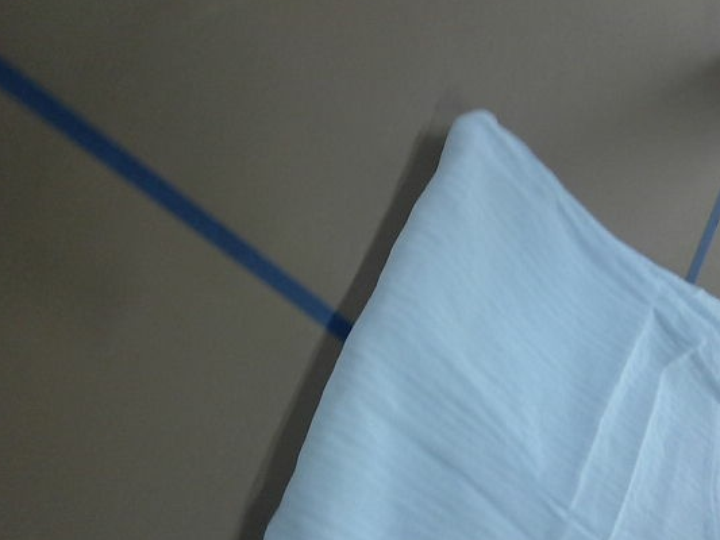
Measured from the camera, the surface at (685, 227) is 42.5 cm away.
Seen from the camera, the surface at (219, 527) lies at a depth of 24.9 cm.
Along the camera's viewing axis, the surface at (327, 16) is 30.0 cm out.
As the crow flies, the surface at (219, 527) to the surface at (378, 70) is 21.9 cm.
